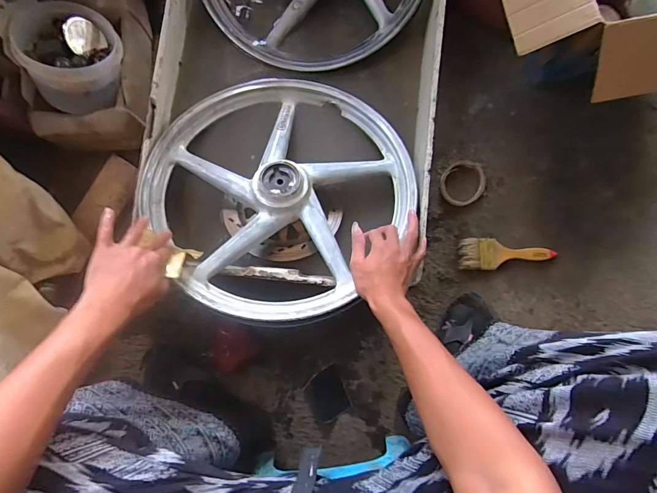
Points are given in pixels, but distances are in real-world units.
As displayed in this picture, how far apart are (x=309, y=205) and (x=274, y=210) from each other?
58mm

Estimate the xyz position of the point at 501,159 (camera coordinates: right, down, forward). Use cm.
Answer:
(34.3, -17.2, 73.6)

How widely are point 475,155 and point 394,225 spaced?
262mm

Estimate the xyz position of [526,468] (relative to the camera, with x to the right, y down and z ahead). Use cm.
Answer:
(15.4, 17.3, 28.9)

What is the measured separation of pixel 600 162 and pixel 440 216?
13.04 inches

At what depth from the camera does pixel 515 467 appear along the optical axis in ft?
0.959

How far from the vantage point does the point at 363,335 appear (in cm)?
70.5

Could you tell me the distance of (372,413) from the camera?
0.692 meters

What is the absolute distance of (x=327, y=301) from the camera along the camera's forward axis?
0.546 metres

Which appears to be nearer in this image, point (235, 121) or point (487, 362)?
point (487, 362)

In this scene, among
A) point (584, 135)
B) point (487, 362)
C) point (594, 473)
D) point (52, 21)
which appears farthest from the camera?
point (584, 135)

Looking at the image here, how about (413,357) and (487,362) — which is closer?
(413,357)

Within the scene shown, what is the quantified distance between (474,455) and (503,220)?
20.09 inches

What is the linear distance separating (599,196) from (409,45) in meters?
0.482

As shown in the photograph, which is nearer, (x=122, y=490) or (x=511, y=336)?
(x=122, y=490)

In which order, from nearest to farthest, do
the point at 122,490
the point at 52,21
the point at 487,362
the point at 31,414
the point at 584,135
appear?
the point at 31,414 < the point at 122,490 < the point at 487,362 < the point at 52,21 < the point at 584,135

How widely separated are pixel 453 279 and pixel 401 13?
0.496 meters

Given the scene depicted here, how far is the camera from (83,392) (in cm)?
51.4

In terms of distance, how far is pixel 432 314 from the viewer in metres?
0.705

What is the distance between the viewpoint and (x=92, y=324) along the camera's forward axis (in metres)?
0.398

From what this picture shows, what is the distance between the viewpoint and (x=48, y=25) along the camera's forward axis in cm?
60.9

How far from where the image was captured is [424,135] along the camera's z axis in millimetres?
626

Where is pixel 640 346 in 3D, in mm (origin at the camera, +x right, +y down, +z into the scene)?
(268, 86, 320)
